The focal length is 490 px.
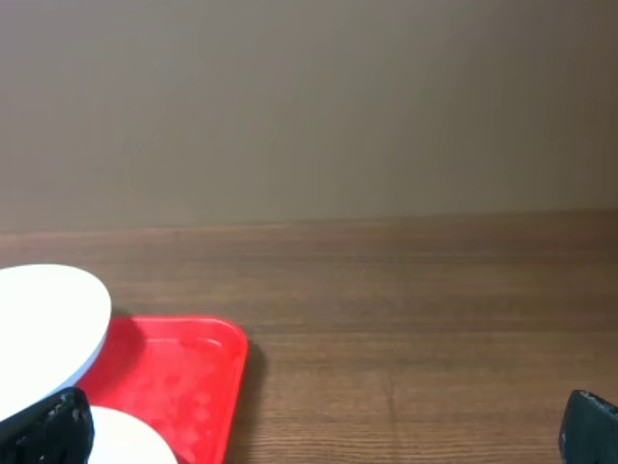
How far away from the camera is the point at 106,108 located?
0.569m

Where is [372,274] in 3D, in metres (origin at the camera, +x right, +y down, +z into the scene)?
(0.065, 0.043, 0.500)

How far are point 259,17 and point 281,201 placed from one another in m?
0.215

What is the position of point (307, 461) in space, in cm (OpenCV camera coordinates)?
(-0.1, 14.0, 29.9)

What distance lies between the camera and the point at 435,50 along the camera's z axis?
54.4 centimetres

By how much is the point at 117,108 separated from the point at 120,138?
0.036m

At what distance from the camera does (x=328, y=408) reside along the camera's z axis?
0.338m

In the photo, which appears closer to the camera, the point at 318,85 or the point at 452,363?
the point at 452,363

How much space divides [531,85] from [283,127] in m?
0.294

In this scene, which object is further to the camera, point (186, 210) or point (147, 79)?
point (186, 210)

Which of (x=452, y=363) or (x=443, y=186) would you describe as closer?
(x=452, y=363)

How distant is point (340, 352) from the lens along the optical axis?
0.391 metres

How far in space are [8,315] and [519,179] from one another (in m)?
0.573

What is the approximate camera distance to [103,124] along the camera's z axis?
578mm

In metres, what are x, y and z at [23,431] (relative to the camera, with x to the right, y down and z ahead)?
(-0.044, 0.030, 0.076)

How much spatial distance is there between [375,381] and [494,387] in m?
0.086

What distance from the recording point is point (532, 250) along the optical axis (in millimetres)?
529

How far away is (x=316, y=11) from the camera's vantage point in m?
0.526

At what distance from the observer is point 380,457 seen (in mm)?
299

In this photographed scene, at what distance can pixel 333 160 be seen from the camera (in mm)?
600

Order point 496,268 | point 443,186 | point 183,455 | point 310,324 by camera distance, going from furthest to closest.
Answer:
point 443,186, point 496,268, point 310,324, point 183,455

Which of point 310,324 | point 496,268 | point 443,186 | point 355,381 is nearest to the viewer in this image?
point 355,381

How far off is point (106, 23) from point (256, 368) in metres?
0.402
